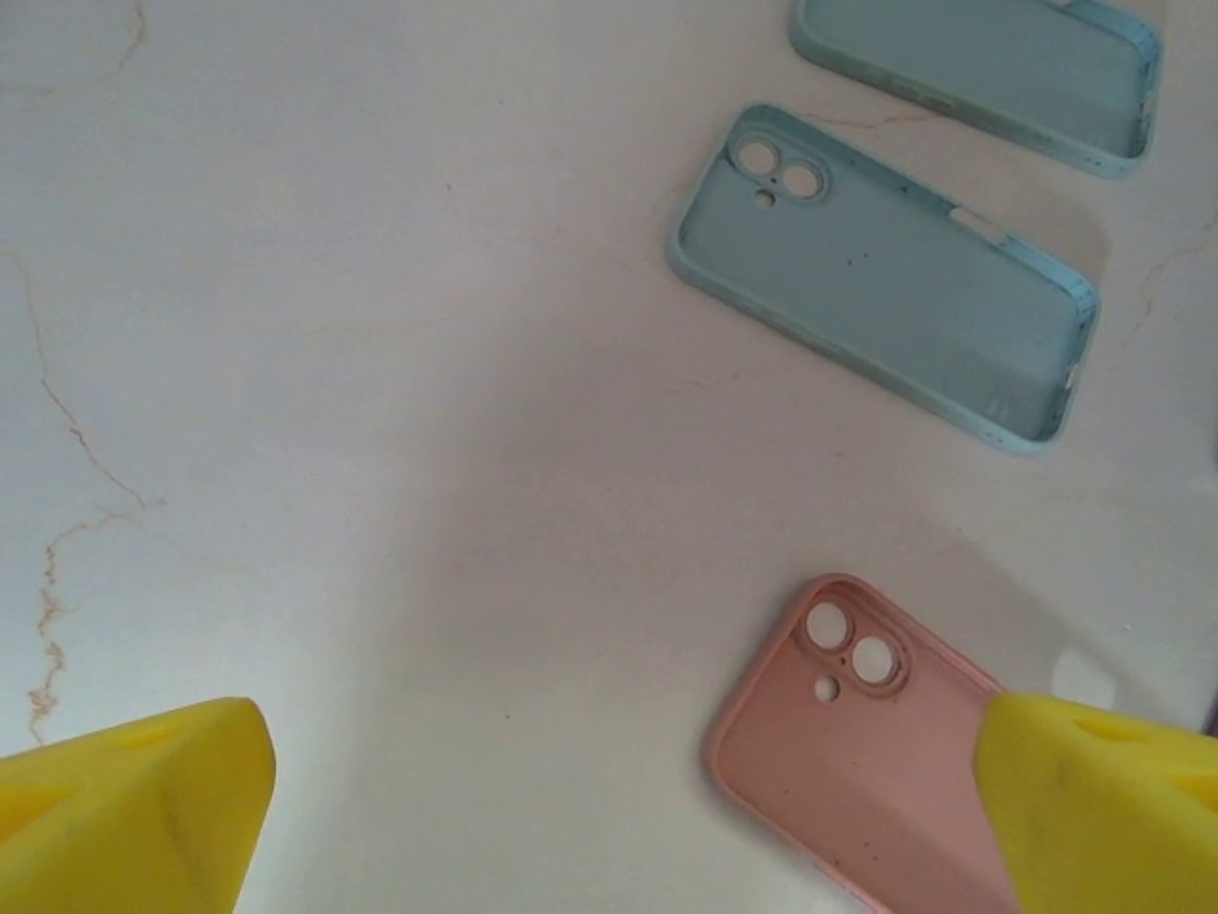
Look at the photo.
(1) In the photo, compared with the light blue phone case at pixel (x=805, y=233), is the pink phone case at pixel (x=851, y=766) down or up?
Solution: down
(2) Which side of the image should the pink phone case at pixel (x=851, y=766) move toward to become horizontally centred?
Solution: left
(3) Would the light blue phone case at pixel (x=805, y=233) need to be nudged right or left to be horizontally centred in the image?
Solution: left
